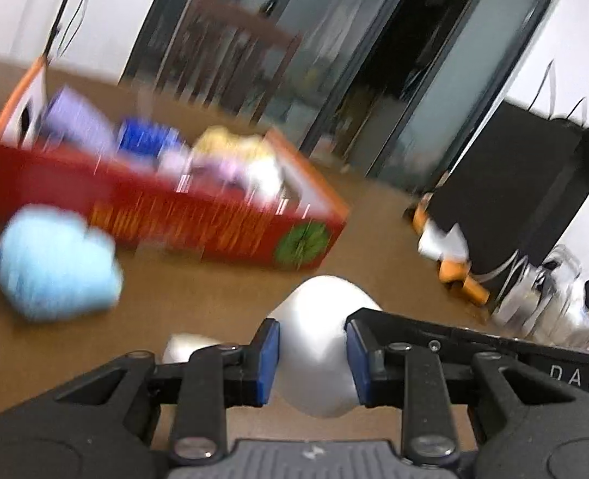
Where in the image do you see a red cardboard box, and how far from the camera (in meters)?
(187, 214), 0.316 meters

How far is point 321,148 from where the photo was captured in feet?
8.874

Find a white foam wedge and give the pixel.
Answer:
(184, 348)

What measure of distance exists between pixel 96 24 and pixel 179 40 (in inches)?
30.06

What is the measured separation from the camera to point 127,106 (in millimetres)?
449

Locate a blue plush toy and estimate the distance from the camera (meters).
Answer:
(51, 269), 0.204 meters

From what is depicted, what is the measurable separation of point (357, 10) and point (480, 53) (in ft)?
3.289

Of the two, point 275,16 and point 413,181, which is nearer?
point 275,16

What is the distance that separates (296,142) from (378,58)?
0.765 m

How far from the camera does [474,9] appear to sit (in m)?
2.142

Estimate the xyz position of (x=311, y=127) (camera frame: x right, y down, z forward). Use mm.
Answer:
(98, -661, 2356)

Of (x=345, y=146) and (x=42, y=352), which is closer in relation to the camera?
(x=42, y=352)

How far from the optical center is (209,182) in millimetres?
345

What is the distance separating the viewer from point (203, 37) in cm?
127.8

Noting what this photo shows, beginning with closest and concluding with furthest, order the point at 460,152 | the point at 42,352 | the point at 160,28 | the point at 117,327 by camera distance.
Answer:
1. the point at 42,352
2. the point at 117,327
3. the point at 160,28
4. the point at 460,152

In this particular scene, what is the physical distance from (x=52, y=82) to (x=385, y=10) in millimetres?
2121

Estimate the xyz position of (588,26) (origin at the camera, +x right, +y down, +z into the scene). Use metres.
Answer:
(2.282, -1.663, 2.234)

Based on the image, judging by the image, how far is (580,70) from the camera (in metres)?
2.315

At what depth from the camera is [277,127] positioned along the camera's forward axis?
235.6 centimetres

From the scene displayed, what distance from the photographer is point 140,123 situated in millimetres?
458
